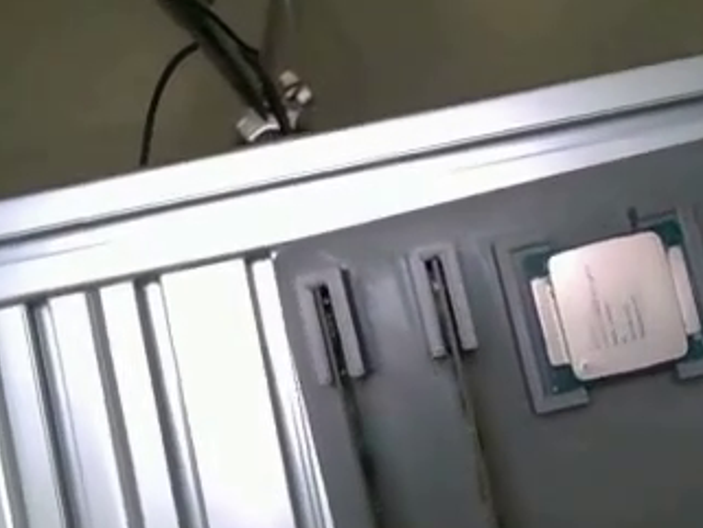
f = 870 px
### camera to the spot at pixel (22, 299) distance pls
306 millimeters

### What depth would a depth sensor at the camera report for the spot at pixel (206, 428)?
297 millimeters

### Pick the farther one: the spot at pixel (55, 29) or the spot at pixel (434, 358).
The spot at pixel (55, 29)

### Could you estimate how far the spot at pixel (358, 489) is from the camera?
281 millimeters

